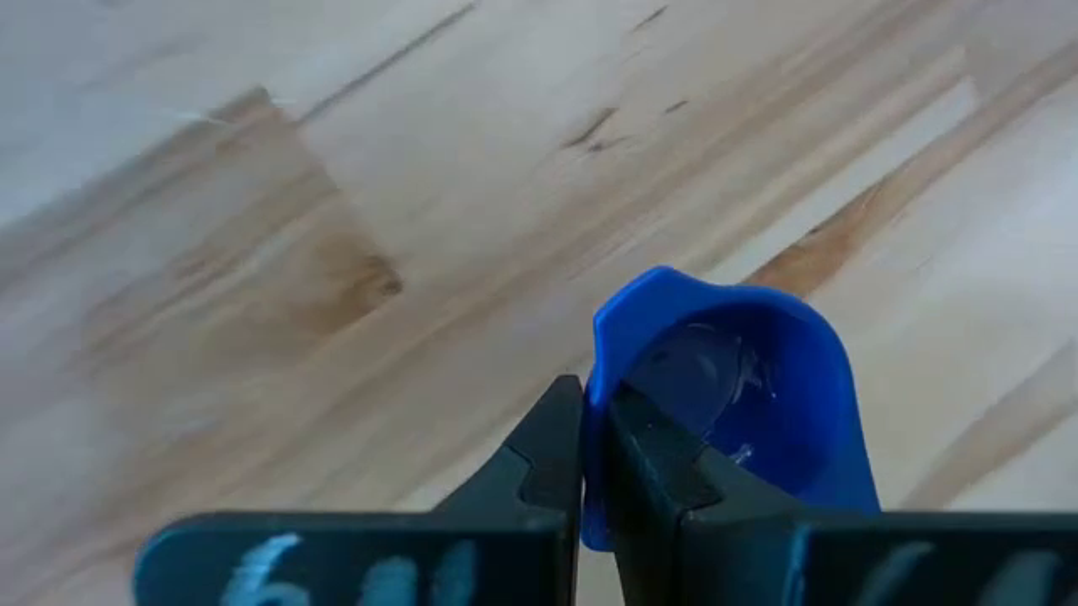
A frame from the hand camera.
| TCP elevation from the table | 2 centimetres. |
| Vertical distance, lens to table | 11 centimetres. |
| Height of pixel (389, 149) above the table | 0 centimetres. |
